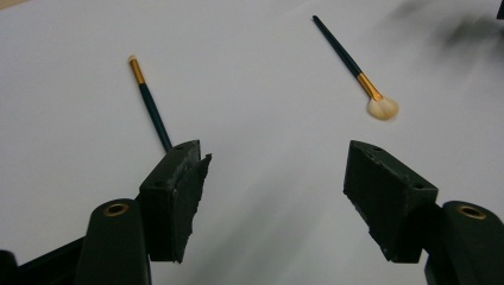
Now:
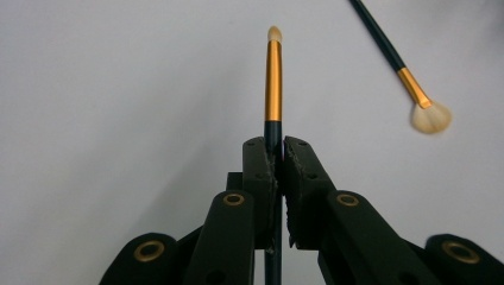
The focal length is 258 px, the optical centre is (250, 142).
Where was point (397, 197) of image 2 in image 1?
hidden
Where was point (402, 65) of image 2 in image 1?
[360, 72]
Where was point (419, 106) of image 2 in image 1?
[373, 99]
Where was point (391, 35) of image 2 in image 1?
[353, 56]
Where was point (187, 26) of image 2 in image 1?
[197, 34]
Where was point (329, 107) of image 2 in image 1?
[301, 93]
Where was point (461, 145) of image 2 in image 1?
[410, 131]
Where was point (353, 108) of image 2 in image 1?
[320, 96]
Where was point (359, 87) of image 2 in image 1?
[326, 84]
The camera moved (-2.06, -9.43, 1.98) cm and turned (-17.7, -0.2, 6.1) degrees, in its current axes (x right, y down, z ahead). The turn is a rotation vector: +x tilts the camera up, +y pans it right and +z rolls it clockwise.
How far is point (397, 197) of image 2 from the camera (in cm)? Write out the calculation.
Same point in image 1: hidden, so can't triangulate
Estimated depth ≈ 17.7 cm
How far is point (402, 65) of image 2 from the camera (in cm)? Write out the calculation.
Same point in image 1: (360, 72)
Lens distortion: small
With the camera's turn undone = (360, 72) rotated by (17.7, 0.2, -6.1) degrees = (365, -39)
Disparity in y = -39 − 65 = -104 px
Pixels from centre = -39 − 142 = -181 px
Depth = (focal length × move down − pixels from centre × move ahead) ÷ disparity = (258 × (-9.43) − (-181) × 1.98) ÷ (-104) = (-2432.94 − (-358.38)) ÷ (-104) = -2074.56 ÷ (-104) = 19.9 cm
